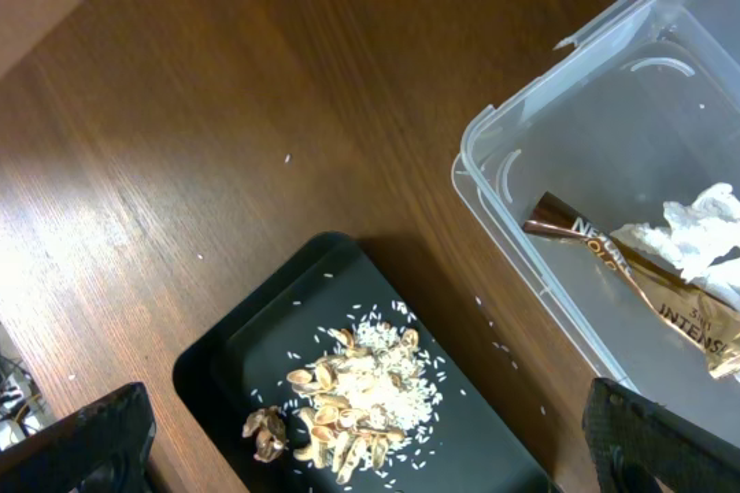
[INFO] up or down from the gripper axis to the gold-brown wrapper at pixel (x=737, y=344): Down.
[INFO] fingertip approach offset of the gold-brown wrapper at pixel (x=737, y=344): 15 cm.
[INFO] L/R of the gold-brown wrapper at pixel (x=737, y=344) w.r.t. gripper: Right.
